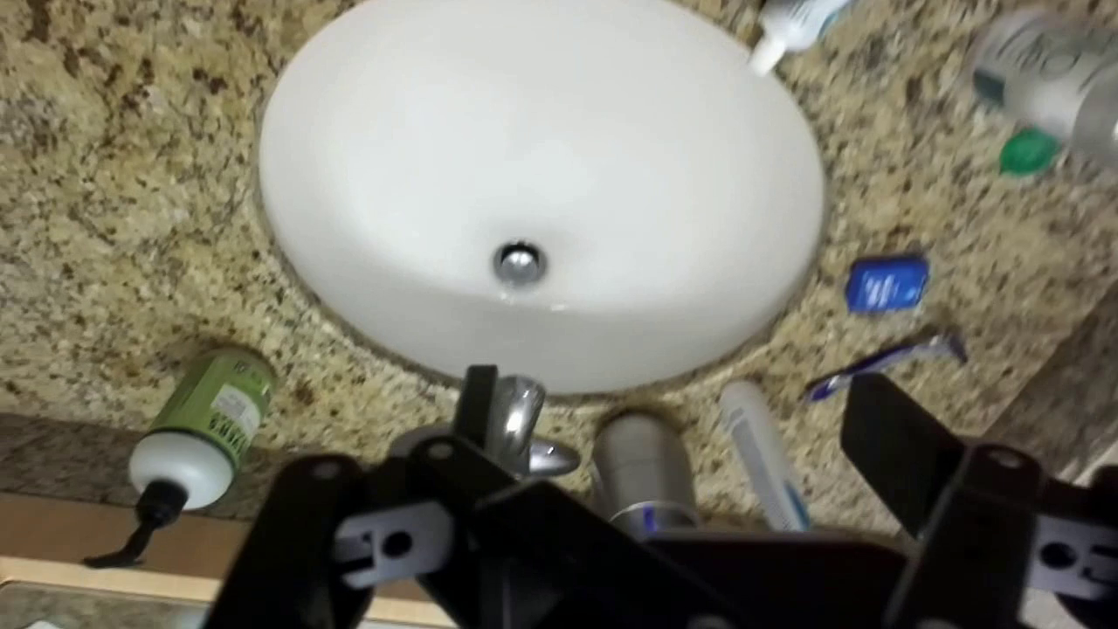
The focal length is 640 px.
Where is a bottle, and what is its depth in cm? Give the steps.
Location: (188, 452)
Edge pixels: (113, 567), (258, 355)
Apparent span = √((258 - 113)² + (567 - 355)²) = 257 px
Physical span ≈ 18.0 cm
Distance from the camera = focal length · physical span / apparent span = 640 · 18.0 / 257 = 44.8 cm
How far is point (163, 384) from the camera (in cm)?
55.3
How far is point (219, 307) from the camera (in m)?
0.507
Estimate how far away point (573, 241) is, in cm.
47.5
